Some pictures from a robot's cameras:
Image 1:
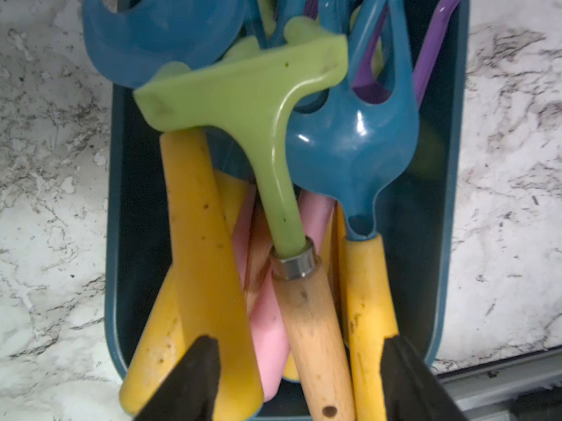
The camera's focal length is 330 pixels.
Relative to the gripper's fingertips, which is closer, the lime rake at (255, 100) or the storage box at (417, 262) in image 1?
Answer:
the lime rake
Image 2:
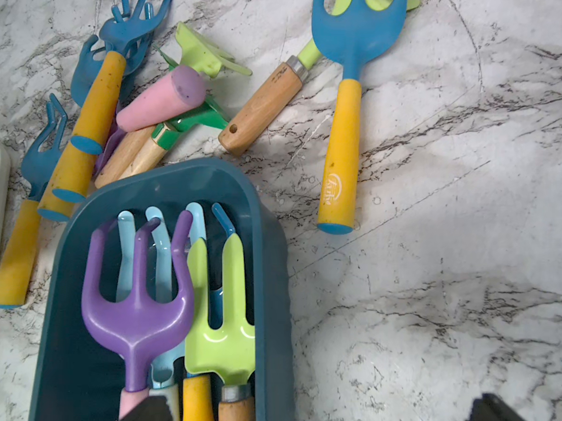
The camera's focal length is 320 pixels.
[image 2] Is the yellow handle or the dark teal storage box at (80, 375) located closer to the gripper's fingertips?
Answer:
the yellow handle
